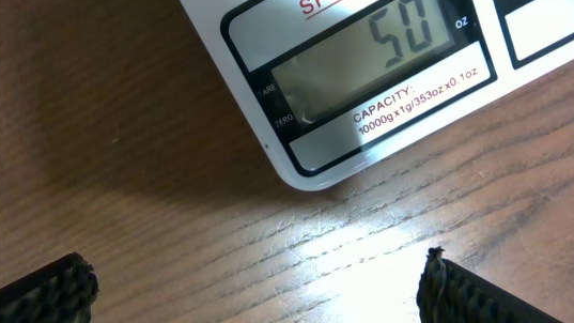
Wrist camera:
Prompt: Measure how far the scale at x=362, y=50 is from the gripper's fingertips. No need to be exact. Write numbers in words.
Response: seven centimetres

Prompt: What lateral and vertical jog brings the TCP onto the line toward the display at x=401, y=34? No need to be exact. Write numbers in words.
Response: four centimetres to the right, then six centimetres up

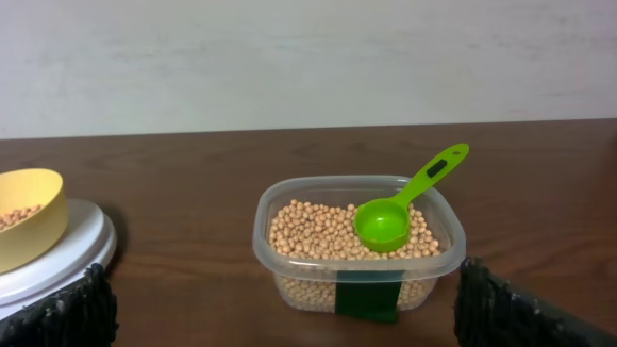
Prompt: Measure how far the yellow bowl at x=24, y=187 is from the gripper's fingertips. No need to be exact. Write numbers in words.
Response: thirty-seven centimetres

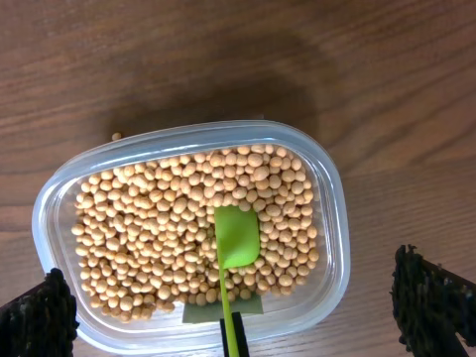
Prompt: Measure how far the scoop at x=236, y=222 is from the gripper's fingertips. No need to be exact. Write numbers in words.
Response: eight centimetres

